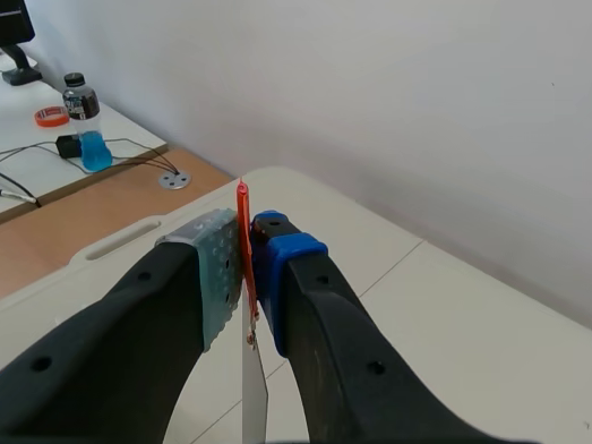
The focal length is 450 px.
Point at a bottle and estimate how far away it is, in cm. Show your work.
Pixel: (80, 97)
Edge pixels: (72, 72), (101, 169)
Apparent size = √((101 - 72)² + (169 - 72)²) = 101 px
Real size ≈ 22.7 cm
Depth = focal length · real size / apparent size = 450 · 22.7 / 101 = 101.1 cm
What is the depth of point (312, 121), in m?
0.792
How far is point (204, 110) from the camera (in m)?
1.010
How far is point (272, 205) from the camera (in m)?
0.617
